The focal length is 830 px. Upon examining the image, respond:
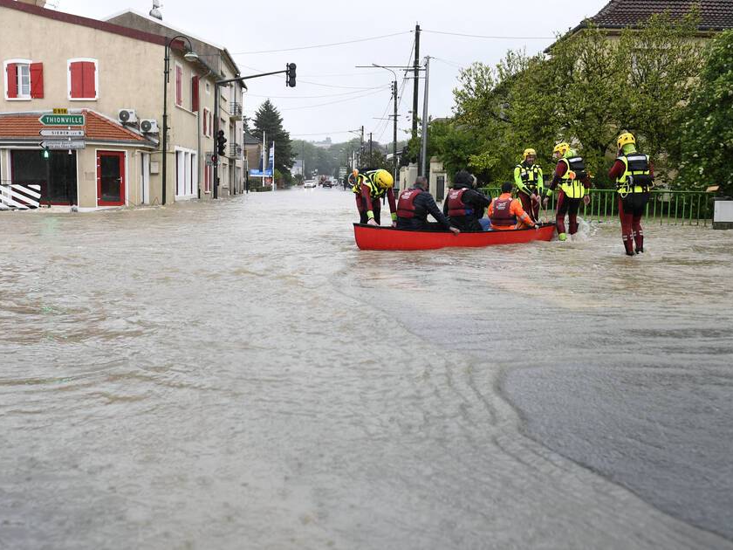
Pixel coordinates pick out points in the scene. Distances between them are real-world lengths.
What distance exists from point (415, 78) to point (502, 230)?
29.6 metres

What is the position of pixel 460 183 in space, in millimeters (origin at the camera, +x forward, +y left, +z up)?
(14583, -1651, 1606)

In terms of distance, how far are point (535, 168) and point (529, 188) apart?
41 centimetres

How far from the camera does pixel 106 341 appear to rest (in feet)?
20.6

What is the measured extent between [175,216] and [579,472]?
2284cm

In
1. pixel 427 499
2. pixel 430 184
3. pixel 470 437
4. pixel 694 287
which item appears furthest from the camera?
pixel 430 184

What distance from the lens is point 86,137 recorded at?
96.9ft

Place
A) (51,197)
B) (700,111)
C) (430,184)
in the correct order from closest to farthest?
(700,111) → (51,197) → (430,184)

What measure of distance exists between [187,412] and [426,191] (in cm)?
955

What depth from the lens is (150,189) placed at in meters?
34.0

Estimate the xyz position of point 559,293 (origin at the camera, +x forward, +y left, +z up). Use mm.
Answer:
(8650, -2015, -196)

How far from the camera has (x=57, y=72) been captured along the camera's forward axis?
32497 mm

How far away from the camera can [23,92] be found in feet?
107

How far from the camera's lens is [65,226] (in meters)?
19.6

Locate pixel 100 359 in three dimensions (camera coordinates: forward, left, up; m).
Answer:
(5.71, 1.84, -0.58)

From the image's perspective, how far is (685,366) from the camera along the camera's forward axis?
5.42 meters

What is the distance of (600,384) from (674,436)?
3.16 ft

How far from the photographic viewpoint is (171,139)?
35371 millimetres

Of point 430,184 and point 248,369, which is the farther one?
point 430,184

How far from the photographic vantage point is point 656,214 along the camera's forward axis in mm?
24105

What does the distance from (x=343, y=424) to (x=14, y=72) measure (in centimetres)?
3243

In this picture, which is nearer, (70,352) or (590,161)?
(70,352)
